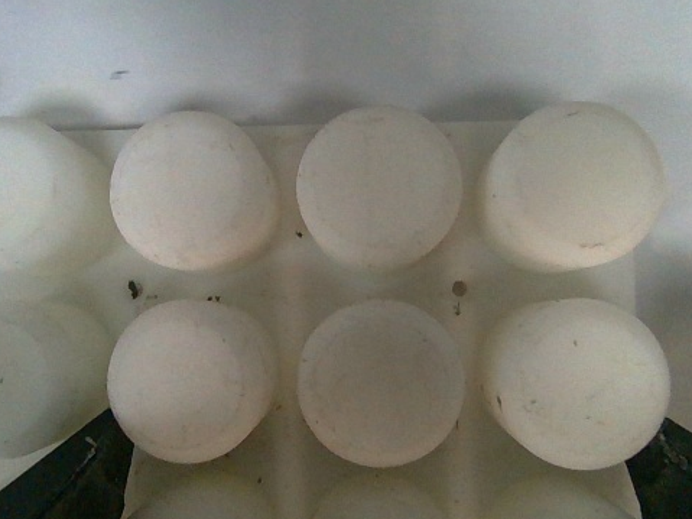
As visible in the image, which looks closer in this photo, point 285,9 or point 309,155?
point 309,155

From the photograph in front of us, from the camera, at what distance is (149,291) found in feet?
0.343

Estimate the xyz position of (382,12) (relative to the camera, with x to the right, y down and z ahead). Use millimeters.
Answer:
(7, -47, 112)

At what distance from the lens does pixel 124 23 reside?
0.115 metres

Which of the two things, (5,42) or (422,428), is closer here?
(422,428)

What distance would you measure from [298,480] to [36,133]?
75 millimetres

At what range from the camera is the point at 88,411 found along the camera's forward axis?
9.6 cm

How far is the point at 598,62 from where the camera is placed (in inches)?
4.34

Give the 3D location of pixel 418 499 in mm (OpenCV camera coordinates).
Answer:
(11, 38, 89)

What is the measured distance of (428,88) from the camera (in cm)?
11.2

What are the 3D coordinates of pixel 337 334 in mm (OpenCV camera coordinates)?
(-1, 11, 86)

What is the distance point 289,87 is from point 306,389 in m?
0.059

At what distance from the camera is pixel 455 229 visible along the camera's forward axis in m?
0.105

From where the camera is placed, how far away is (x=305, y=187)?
0.089 metres

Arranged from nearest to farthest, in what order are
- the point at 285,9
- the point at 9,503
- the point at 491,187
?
the point at 9,503, the point at 491,187, the point at 285,9

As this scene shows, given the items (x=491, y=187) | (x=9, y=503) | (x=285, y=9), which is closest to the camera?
(x=9, y=503)

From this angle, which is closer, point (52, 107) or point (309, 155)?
point (309, 155)

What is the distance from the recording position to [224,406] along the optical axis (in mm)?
84

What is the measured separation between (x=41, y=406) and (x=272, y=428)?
0.039 metres

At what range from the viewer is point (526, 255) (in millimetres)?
93

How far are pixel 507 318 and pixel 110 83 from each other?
8.9 centimetres

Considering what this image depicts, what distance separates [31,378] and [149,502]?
0.090ft

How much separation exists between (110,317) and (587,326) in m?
0.081
